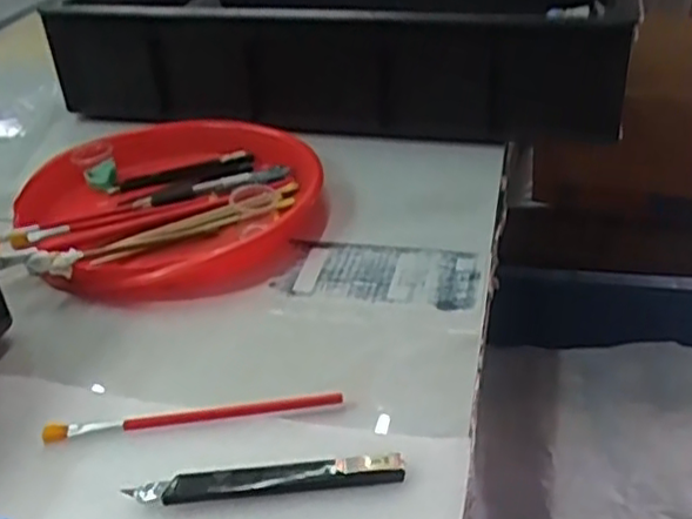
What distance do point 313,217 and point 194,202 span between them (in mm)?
110

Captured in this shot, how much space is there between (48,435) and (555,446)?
45.9 centimetres

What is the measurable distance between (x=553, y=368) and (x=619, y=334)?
80mm

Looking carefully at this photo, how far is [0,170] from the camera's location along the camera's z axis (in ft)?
2.527

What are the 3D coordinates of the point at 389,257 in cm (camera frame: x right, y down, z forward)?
(3.3, -0.1, 58.2)

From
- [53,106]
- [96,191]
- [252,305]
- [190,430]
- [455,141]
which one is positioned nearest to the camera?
[190,430]

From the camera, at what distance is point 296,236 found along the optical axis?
618mm

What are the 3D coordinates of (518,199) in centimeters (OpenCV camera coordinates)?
(34.3, -12.0, 151.8)

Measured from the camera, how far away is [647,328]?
821 mm

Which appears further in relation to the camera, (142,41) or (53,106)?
(53,106)

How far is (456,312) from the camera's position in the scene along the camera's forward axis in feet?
1.718

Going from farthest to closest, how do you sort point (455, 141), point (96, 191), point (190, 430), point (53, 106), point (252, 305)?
point (53, 106), point (455, 141), point (96, 191), point (252, 305), point (190, 430)

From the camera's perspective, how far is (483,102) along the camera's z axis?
2.612 feet

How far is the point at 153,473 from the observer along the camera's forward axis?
402mm

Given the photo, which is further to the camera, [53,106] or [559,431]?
[53,106]

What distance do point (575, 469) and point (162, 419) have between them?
15.61 inches

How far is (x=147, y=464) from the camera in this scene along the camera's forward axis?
40.9cm

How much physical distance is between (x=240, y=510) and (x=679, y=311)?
597 millimetres

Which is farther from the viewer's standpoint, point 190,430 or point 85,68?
point 85,68

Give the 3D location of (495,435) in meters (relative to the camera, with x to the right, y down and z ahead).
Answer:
(0.143, 0.169, 0.735)

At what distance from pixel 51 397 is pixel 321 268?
0.210 metres

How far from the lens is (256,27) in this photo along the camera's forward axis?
778mm

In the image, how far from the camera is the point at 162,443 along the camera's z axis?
424 mm
